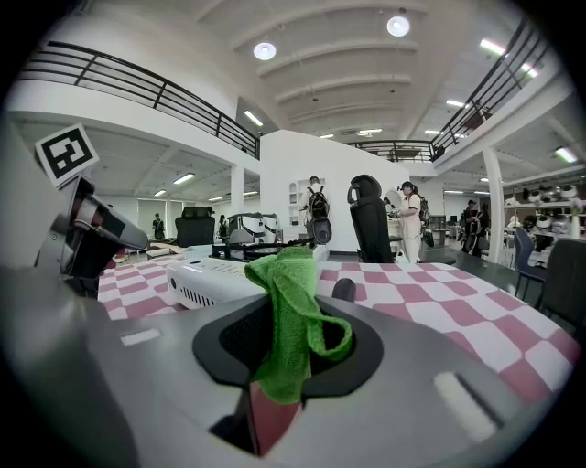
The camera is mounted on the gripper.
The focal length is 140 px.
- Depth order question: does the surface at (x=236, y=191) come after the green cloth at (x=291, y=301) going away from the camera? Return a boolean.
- true
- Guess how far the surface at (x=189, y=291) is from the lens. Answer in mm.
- 179 mm
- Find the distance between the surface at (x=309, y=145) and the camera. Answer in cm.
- 327.6 cm
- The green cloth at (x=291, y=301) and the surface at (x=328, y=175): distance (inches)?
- 136.8 in
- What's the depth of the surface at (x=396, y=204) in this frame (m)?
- 2.652 m
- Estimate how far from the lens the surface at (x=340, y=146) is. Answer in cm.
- 301.5 cm
